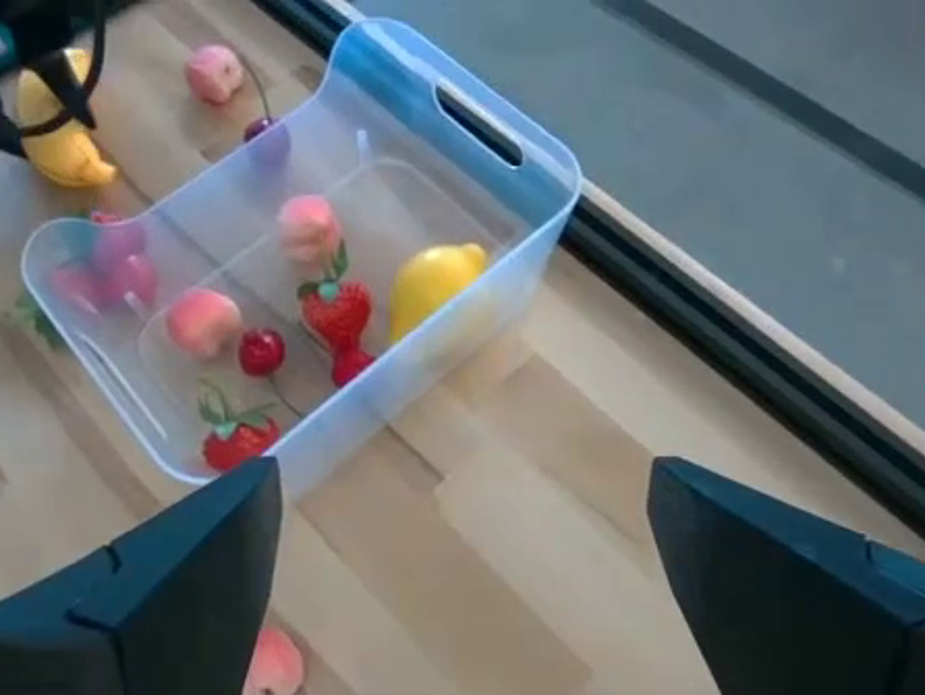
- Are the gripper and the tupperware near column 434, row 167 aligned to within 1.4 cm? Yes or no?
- no
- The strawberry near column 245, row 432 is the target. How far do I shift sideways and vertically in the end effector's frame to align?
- left 8.4 cm / down 6.5 cm
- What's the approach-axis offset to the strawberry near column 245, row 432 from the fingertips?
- 15.7 cm
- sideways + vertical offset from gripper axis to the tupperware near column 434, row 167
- left 0.5 cm / up 3.2 cm
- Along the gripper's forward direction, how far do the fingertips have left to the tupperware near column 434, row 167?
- 28.3 cm
